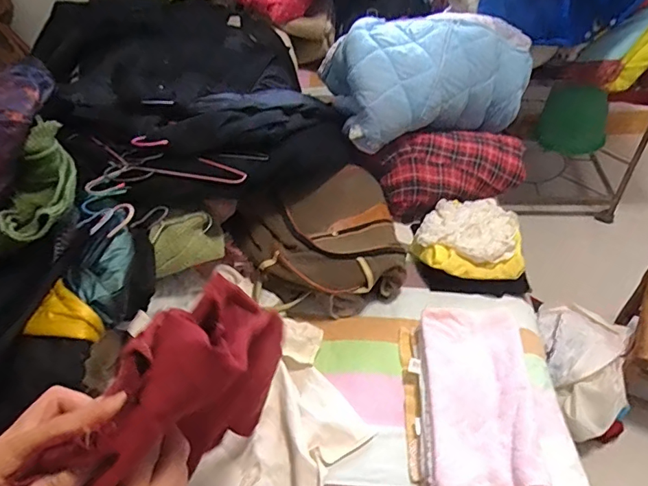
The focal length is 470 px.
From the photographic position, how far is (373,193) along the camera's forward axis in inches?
53.11

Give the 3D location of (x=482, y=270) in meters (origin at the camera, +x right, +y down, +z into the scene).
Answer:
(0.395, 0.069, 1.176)

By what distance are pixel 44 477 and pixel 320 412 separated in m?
0.66

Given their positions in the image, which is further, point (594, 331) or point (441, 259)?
point (594, 331)

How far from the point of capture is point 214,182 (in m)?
0.99

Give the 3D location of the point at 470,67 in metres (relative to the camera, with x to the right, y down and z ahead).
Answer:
(0.488, -0.584, 1.570)

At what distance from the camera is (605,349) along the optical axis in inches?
56.99

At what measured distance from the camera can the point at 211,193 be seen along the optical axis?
3.424 feet

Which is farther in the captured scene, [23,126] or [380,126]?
[380,126]

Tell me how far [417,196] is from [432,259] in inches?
11.28

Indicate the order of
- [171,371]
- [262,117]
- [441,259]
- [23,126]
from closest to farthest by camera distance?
[171,371]
[23,126]
[441,259]
[262,117]

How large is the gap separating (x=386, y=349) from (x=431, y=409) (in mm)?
214

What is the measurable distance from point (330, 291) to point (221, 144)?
420mm

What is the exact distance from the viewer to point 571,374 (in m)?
1.41

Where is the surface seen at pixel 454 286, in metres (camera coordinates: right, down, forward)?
(0.333, 0.111, 1.201)

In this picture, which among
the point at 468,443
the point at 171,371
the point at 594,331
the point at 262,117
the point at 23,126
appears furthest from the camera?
the point at 594,331

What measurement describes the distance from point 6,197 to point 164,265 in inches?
12.22

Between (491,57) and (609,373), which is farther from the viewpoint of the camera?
(491,57)

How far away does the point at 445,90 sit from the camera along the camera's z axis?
4.856ft

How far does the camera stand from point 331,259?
110.4cm

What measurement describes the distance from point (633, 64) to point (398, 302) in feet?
6.40

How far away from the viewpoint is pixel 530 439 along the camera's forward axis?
2.480ft

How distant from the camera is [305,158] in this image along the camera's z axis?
3.975 ft
